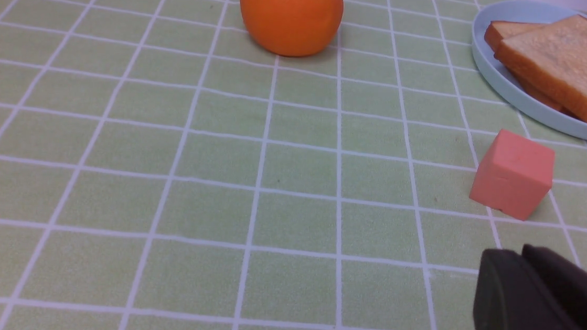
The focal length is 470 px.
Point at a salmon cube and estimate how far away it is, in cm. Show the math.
Pixel: (512, 173)
Opposite edges: (500, 210), (530, 140)
Span in pixels = √((530 − 500)² + (210 − 140)²) = 76 px
Real span ≈ 4.8 cm
Depth = focal length × real span ÷ span in pixels = 470 × 4.8 ÷ 76 = 29.7 cm
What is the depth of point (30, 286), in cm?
21.4
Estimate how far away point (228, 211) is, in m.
0.262
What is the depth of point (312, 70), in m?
0.363
